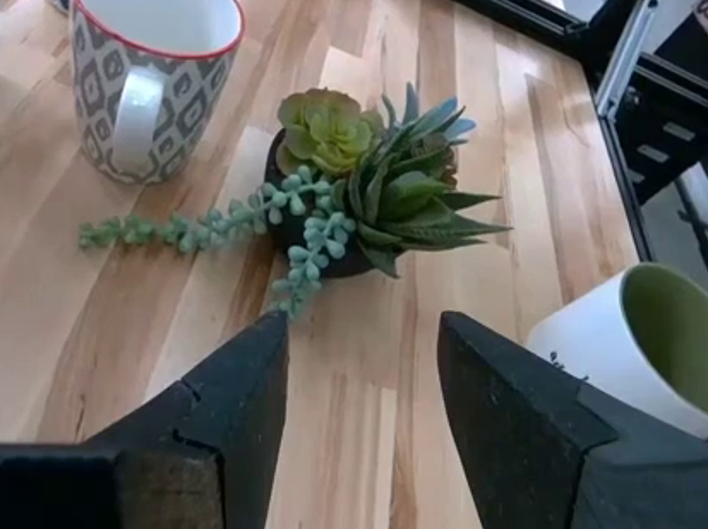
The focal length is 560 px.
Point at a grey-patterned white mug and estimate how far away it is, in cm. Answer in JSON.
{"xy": [150, 55], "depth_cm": 24.7}
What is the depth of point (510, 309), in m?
0.390
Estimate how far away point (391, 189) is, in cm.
26.8
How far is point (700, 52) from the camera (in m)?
2.459
